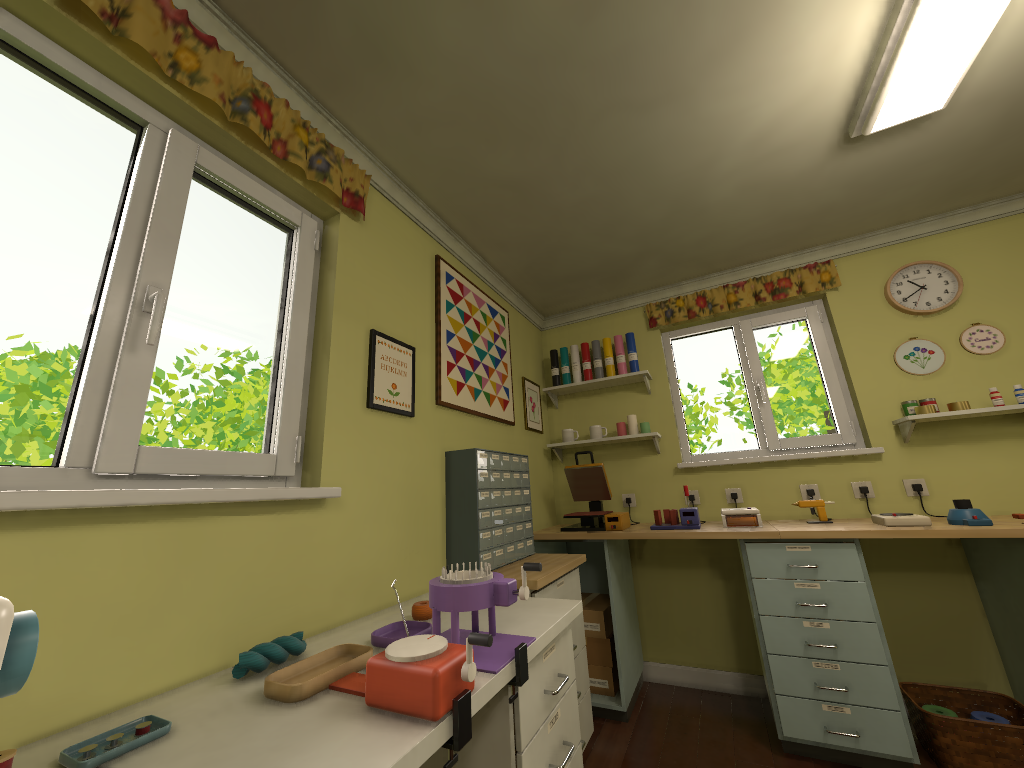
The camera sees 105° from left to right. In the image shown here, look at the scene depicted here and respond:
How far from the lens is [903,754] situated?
1447 mm

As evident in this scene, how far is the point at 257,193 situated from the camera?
122.1cm

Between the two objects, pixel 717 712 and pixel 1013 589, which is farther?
pixel 717 712

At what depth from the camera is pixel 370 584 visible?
127.2cm

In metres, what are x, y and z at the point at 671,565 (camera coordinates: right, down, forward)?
(0.971, 1.105, 2.395)

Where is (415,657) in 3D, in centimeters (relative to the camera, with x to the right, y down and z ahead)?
(-16.4, 46.6, 67.0)

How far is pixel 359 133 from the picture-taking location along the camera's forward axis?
1.471 metres

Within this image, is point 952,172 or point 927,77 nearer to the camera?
point 927,77

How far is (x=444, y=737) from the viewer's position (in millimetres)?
622

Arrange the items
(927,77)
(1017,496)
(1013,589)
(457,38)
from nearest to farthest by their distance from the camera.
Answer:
(457,38) < (927,77) < (1013,589) < (1017,496)

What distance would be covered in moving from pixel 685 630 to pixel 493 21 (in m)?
2.943

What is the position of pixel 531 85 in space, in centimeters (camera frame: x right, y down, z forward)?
(6.6, -101.3, 133.4)

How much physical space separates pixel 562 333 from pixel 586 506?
1.296 m

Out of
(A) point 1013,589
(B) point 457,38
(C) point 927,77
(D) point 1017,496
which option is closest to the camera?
(B) point 457,38

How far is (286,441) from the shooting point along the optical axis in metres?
1.167

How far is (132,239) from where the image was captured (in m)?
0.935

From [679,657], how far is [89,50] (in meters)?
3.331

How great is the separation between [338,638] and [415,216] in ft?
5.418

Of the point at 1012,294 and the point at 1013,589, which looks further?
the point at 1012,294

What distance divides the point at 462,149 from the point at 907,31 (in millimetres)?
1429

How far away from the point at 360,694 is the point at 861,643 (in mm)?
1918

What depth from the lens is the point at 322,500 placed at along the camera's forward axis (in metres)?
1.170

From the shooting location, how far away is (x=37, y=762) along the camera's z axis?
0.579 m
